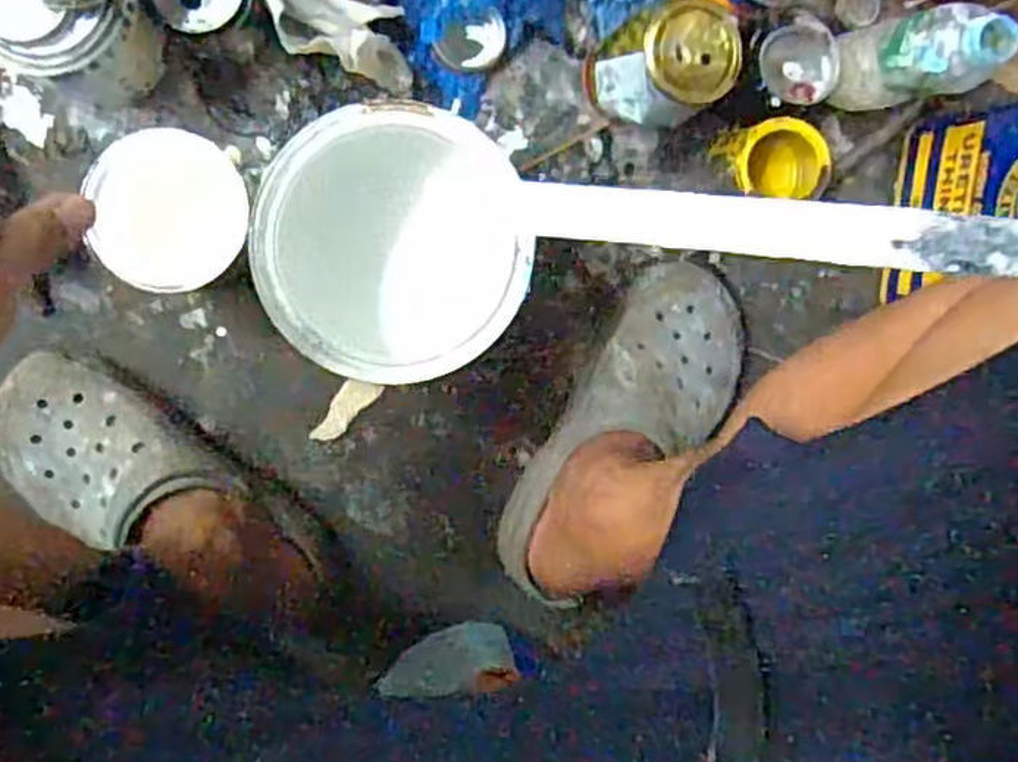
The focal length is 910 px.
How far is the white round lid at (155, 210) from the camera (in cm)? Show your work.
Endpoints: (80, 192), (248, 192)
Real span ≈ 10.9 cm
Span in the image = 248 - 80 = 168 px
Distance from the camera = focal length * real span / span in the image = 910 * 10.9 / 168 = 59.0 cm
